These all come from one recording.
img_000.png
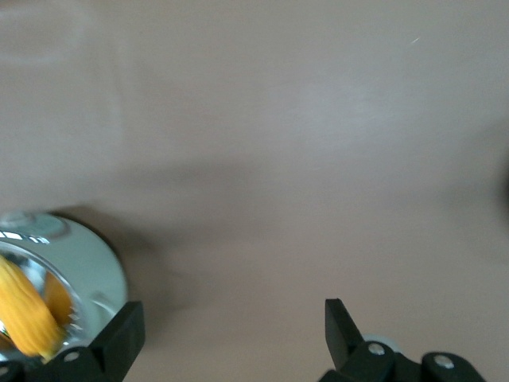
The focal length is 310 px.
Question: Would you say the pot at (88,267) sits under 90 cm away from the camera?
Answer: yep

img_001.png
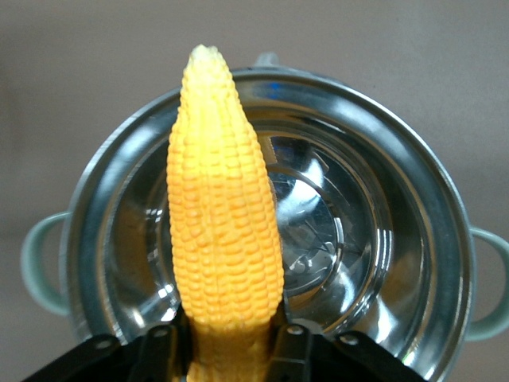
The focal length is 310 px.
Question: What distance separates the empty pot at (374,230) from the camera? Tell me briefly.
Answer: 23.8 cm from the camera.

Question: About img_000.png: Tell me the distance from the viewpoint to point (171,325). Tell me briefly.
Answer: About 53.3 cm from the camera.

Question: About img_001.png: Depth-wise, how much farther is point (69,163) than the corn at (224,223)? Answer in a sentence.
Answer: Point (69,163) is farther by 20.3 cm.

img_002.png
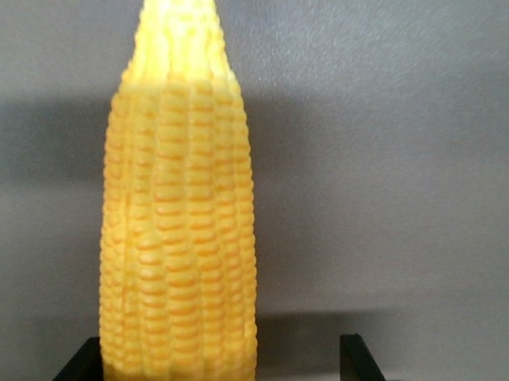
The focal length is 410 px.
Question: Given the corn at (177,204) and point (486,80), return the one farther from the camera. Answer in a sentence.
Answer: It would be point (486,80).

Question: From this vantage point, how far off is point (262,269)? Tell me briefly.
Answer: Approximately 15.0 cm.

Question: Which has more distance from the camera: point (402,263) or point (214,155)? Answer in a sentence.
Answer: It's point (402,263).

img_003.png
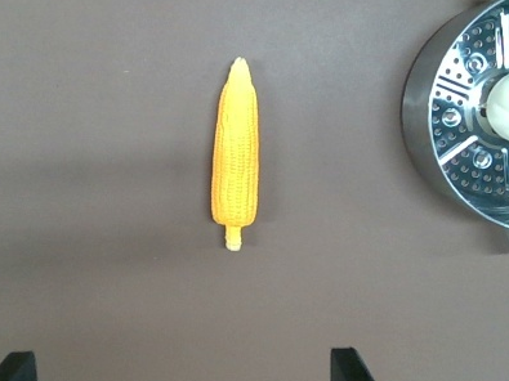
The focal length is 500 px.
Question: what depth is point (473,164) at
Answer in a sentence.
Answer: Point (473,164) sits about 57.5 cm away.

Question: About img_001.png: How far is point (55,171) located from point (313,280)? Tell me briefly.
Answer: Best guess: 28.2 cm.

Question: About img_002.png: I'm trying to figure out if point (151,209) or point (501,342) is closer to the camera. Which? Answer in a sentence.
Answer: Point (151,209) is nearer.

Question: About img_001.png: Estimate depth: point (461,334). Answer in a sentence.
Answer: That's 16.0 cm.

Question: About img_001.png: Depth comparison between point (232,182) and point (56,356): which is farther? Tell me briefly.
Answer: Farther: point (56,356)

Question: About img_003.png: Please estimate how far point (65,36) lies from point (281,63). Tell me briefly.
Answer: Roughly 24.1 cm in a straight line.

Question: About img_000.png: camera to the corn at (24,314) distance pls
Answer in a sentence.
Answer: The corn at (24,314) sits about 40.6 cm away.

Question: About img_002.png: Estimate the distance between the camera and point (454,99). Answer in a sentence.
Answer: The camera is 13.7 cm from point (454,99).

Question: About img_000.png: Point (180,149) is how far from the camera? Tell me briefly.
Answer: Maybe 48.4 cm.

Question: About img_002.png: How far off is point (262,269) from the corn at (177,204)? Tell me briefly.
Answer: Around 5.3 cm.

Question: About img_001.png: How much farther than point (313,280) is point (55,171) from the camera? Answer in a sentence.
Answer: Depth difference is 6.5 cm.

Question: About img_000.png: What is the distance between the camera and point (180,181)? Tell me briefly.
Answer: 49.2 cm.

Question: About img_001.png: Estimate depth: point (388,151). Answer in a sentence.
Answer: I'd say 17.1 cm.

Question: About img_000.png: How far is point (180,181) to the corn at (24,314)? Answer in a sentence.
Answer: It's about 27.4 cm.

